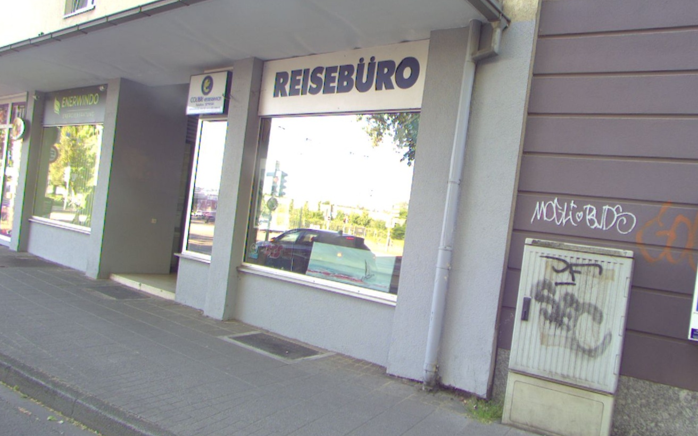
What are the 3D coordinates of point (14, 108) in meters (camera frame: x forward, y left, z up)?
(12.33, 7.28, 2.29)

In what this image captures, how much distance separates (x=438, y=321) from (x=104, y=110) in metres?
7.55

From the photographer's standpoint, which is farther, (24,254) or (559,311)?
(24,254)

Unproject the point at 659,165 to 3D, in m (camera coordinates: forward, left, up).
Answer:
(3.70, -2.28, 0.38)

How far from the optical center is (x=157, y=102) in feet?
30.7

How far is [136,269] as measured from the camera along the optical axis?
9.29m

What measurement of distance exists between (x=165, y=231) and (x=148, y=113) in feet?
6.43

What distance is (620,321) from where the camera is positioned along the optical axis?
11.4 ft

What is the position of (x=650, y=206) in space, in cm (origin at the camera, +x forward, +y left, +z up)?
(371, -223, 8)

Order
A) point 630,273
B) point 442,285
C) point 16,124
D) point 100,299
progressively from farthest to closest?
point 16,124
point 100,299
point 442,285
point 630,273

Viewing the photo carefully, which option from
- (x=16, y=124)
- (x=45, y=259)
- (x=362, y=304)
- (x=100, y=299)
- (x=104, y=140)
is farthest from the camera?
(x=16, y=124)

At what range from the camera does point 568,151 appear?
13.4 ft

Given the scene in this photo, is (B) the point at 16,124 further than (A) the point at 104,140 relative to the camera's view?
Yes

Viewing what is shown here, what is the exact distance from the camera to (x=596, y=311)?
11.6ft

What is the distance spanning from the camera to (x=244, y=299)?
6568 mm

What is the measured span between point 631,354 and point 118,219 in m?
7.97

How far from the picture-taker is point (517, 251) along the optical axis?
421 cm

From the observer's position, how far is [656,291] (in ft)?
12.0

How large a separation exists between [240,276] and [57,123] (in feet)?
20.8

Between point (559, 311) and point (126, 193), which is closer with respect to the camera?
point (559, 311)

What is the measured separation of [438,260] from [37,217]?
9.57 meters

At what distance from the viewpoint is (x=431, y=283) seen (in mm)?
4659

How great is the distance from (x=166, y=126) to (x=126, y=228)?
181 centimetres
